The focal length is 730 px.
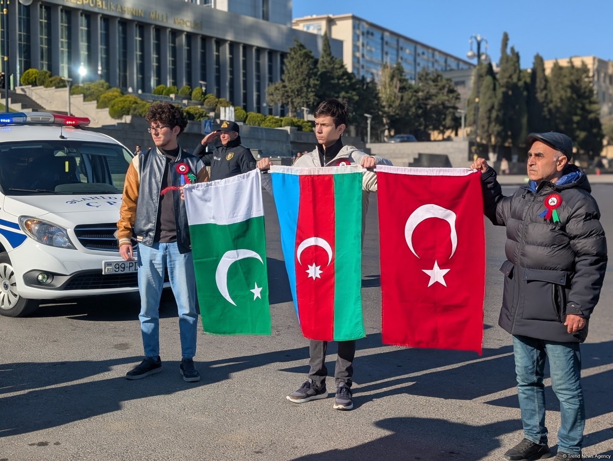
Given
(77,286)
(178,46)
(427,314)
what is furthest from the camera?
(178,46)

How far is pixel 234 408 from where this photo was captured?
4766 mm

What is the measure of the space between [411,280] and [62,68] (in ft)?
187

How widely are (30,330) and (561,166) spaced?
512 centimetres

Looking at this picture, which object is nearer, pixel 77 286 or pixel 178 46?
pixel 77 286

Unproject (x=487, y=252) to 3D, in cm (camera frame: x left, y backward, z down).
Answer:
(-307, -1239, 38)

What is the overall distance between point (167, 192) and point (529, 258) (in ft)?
9.07

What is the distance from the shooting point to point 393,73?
79.3m

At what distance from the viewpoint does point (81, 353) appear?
6082 millimetres

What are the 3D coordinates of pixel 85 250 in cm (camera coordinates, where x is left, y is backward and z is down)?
(216, -713, 20)

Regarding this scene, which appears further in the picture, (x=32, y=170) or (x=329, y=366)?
(x=32, y=170)

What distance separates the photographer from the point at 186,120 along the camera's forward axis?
19.4 feet

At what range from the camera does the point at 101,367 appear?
5699mm

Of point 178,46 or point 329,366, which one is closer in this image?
point 329,366

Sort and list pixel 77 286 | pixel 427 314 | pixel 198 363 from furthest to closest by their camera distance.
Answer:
pixel 77 286 > pixel 198 363 > pixel 427 314

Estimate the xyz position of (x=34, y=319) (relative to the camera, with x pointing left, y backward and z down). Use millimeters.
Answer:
(2728, -7328, 891)

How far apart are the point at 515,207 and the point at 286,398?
6.77 feet

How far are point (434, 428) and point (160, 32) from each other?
2578 inches

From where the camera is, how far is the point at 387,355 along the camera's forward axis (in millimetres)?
6191

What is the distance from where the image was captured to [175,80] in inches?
2640

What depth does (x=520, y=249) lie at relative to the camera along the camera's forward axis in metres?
3.90

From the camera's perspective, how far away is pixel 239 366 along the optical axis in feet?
18.9

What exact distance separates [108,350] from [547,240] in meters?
3.93
